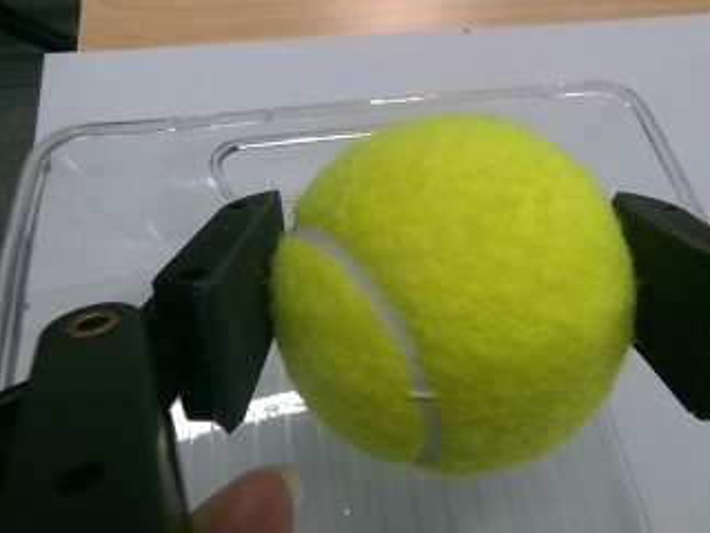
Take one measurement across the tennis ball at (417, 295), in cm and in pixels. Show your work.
True size: about 6.7 cm
Endpoints: (274, 295), (633, 295)
Size in the image = 633 - 274 = 359 px
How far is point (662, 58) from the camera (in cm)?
26.1
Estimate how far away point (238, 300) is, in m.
0.08
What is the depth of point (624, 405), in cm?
17.5
